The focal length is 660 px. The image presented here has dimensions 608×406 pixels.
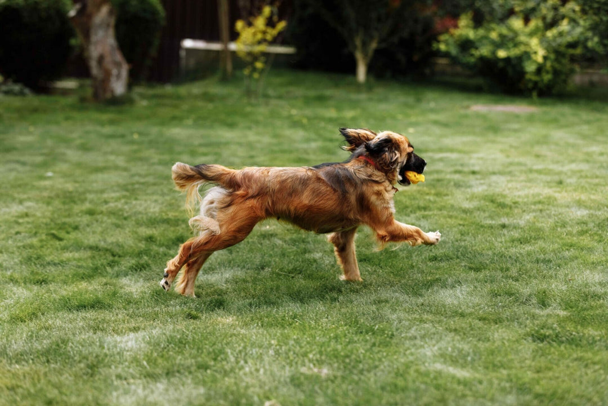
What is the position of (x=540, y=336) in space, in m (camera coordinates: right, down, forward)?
(1.37, 0.77, 3.83)

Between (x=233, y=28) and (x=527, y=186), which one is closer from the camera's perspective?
(x=527, y=186)

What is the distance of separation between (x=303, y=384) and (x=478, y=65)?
15.3 meters

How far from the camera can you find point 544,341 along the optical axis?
377cm

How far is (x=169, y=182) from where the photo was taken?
333 inches

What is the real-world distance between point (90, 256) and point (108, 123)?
7.80m

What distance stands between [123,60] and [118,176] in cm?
680

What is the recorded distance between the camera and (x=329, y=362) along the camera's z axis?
11.7 ft

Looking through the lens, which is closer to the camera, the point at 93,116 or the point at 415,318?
the point at 415,318

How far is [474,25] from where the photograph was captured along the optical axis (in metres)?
18.6

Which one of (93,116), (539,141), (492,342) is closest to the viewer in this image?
(492,342)

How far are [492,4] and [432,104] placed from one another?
424 cm

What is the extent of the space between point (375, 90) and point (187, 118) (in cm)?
610

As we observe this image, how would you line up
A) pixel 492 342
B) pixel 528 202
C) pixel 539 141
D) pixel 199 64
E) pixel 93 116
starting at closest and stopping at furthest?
1. pixel 492 342
2. pixel 528 202
3. pixel 539 141
4. pixel 93 116
5. pixel 199 64

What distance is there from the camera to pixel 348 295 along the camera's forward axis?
4.82m

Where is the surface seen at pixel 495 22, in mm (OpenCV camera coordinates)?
(5092, -4792, 17641)

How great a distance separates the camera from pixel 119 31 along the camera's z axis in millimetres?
17688

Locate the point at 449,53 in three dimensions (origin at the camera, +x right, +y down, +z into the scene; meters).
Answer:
(4.01, -4.11, 18.27)

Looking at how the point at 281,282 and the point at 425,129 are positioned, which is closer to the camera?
the point at 281,282

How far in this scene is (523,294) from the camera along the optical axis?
4543 mm

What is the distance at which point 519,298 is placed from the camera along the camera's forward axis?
449 centimetres

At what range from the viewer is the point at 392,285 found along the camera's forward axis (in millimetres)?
5012

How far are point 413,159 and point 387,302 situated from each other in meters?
1.19
